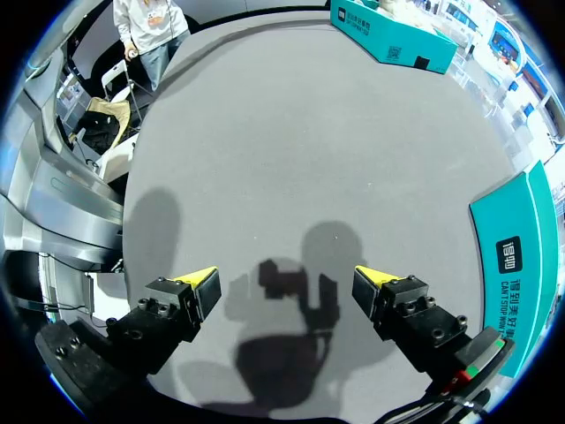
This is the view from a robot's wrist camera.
The z-distance from the camera to the spot at column 349, row 295 is 0.20 metres.
In camera coordinates, the spot at column 409, row 223 has a depth of 0.22 metres.
Going straight from the spot at column 409, row 223 to the spot at column 140, row 238 covers 0.41 metres.
From the viewpoint of this photo, the spot at column 432, row 205 is 0.22 metres away.
In the comparison between the spot at column 418, row 112 and the spot at column 318, row 345, the closer to the camera is the spot at column 318, row 345.
The spot at column 140, row 238 appears at a camera distance of 0.24 metres.
